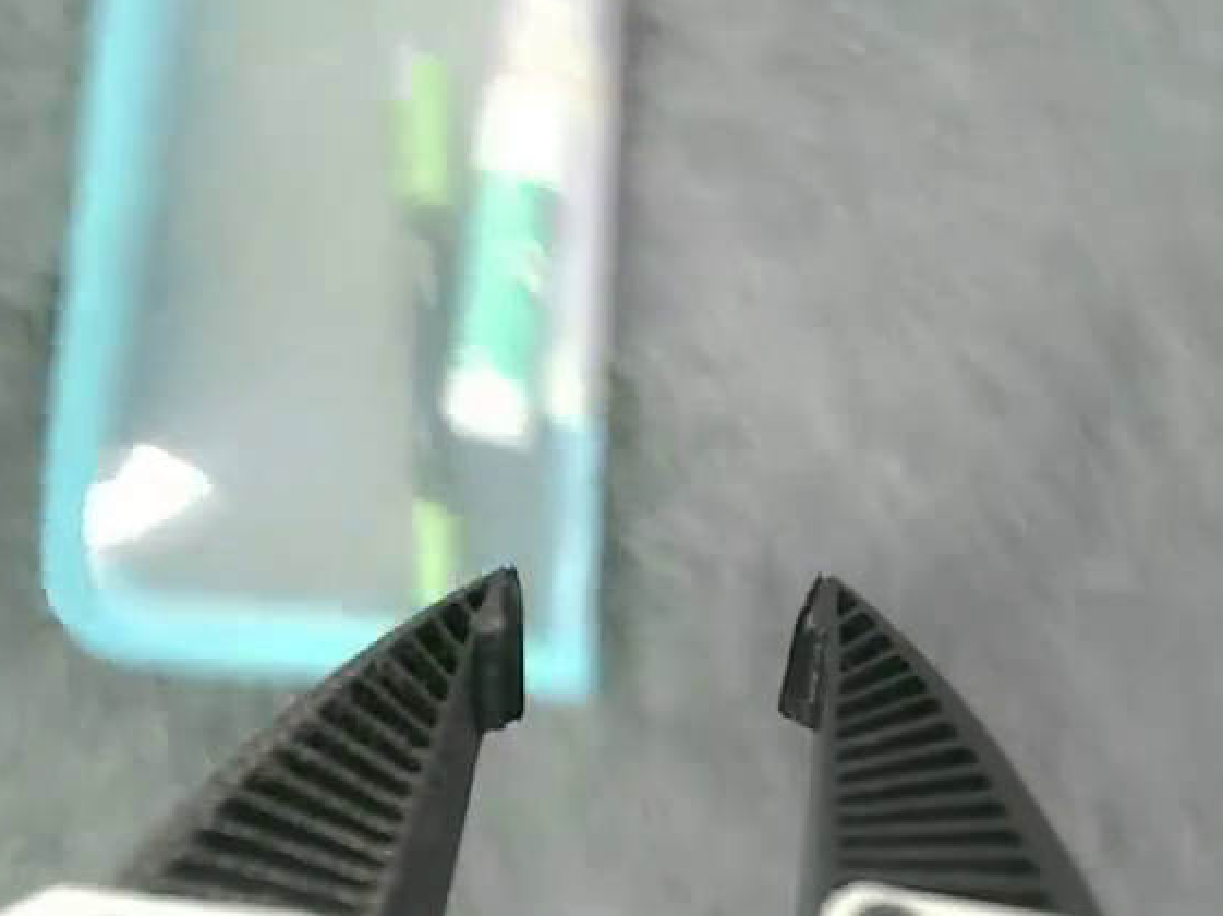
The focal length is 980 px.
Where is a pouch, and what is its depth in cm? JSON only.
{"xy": [282, 365], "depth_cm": 25.0}
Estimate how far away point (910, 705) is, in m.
0.104
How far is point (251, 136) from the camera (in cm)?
25.9
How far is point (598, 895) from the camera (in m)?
0.243
